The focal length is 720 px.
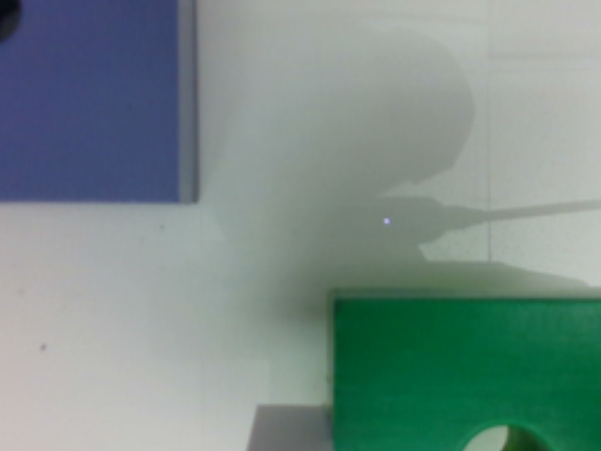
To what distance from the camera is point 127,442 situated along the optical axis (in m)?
0.182

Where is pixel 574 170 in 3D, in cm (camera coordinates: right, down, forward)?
(6.8, -1.4, 17.8)

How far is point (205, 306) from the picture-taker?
0.591 feet

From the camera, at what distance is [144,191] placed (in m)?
0.150

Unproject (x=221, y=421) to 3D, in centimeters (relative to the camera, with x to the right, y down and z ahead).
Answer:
(-2.0, 4.9, 18.1)

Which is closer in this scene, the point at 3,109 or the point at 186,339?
the point at 3,109

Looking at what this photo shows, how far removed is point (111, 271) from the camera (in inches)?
7.08

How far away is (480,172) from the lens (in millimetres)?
178

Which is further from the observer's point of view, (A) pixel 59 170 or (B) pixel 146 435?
(B) pixel 146 435

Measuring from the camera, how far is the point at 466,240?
179mm

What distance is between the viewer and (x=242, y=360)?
0.181 m

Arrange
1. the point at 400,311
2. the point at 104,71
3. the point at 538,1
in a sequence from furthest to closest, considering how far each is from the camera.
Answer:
the point at 538,1 → the point at 104,71 → the point at 400,311

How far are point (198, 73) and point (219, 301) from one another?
5.6cm

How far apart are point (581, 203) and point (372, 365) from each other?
0.285ft

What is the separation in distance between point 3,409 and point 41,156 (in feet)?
0.233

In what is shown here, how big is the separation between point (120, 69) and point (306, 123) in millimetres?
49

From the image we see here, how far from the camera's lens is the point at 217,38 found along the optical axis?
0.177m

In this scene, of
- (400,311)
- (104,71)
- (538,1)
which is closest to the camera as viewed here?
(400,311)

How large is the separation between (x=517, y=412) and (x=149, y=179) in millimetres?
84

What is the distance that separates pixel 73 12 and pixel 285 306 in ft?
0.270

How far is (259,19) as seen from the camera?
17.7 centimetres

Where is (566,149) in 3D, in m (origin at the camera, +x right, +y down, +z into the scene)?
(0.066, -0.019, 0.178)

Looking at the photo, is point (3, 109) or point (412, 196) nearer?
point (3, 109)
